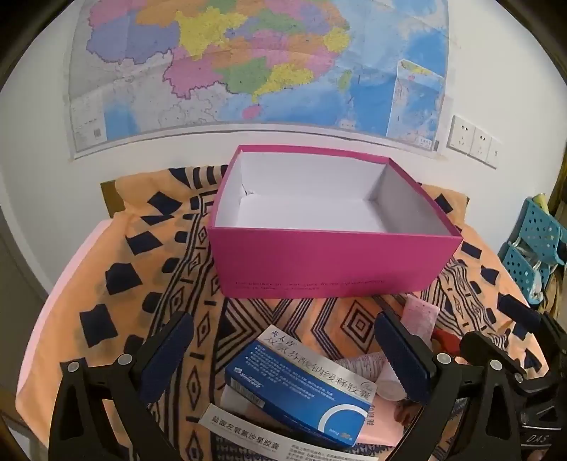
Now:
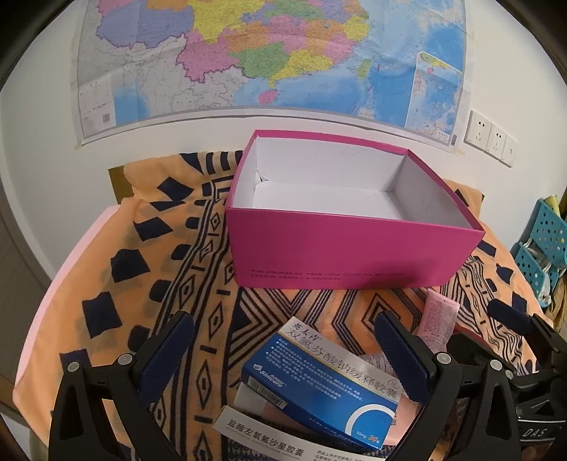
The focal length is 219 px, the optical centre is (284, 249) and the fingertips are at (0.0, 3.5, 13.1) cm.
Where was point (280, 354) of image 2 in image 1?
[258, 358]
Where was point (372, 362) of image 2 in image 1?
[348, 366]
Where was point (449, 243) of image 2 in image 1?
[427, 251]
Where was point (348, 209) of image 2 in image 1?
[330, 221]
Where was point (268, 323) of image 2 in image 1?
[251, 331]
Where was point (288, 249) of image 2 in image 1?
[268, 263]
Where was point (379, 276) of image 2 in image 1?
[357, 284]
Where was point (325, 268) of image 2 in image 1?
[305, 279]
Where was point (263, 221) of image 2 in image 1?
[246, 238]
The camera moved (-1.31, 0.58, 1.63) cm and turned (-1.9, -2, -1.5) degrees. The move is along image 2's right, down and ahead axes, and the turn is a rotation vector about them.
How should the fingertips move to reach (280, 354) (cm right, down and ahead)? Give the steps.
Match in image 1: (258, 358)
Lens distortion: too large to triangulate
Estimated depth ≈ 13.4 cm
Right of the camera ≈ -0.3 cm
Down from the camera ≈ 7.0 cm
From the fingertips = (right, down, depth) − fingertips = (-0.3, 7.0, 13.4) − (0.0, 3.5, 13.1) = (-0.3, 3.5, 0.3) cm
If I closed now, would that point be between the fingertips? no
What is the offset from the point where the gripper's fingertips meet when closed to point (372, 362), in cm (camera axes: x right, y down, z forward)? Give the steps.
Match in image 1: (348, 366)
Lens distortion: too large to triangulate
Estimated depth ≈ 16.3 cm
Right of the camera ≈ 7.7 cm
Down from the camera ≈ 9.9 cm
From the fingertips = (right, down, depth) − fingertips = (7.7, 9.9, 16.3) − (0.0, 3.5, 13.1) = (7.7, 6.4, 3.2) cm
If I closed now, would that point be between the fingertips? no
